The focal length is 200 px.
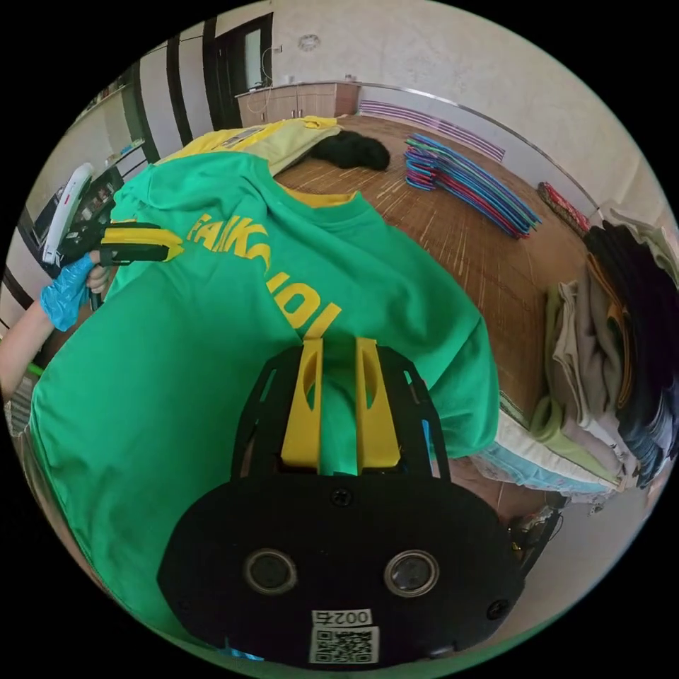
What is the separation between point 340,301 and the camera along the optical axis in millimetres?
204

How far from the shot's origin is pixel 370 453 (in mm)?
62

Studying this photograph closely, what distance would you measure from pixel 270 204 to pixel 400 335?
0.262 metres

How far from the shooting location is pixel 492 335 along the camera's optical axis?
236 mm

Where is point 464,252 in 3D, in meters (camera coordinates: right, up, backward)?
(0.221, 0.165, -0.298)

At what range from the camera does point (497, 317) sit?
0.251m

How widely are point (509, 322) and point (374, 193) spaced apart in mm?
360

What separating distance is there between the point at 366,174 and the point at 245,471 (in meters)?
0.582

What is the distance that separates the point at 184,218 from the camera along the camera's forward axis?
229 mm

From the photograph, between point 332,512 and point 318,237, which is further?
point 318,237

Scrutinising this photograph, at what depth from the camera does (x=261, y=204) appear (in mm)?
234

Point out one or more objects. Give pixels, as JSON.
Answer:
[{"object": "shirt", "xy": [198, 368]}]

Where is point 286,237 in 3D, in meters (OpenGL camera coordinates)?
(-0.074, 0.140, -0.233)

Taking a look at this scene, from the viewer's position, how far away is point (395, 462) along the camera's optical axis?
5.9 cm

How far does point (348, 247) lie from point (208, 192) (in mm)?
281

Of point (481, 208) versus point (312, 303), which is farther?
point (481, 208)

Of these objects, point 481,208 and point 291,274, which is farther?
point 481,208

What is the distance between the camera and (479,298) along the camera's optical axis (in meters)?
0.258
